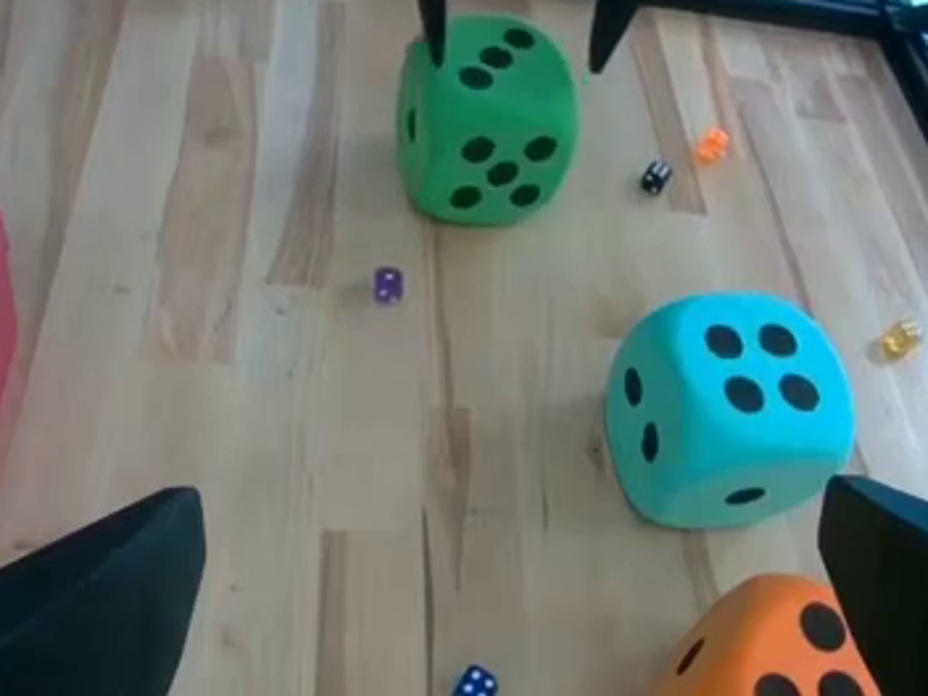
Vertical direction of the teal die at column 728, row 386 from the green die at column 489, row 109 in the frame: down
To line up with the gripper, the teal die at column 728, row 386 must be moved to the left in this image.
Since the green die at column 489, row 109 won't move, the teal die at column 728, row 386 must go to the left in the image to meet it.
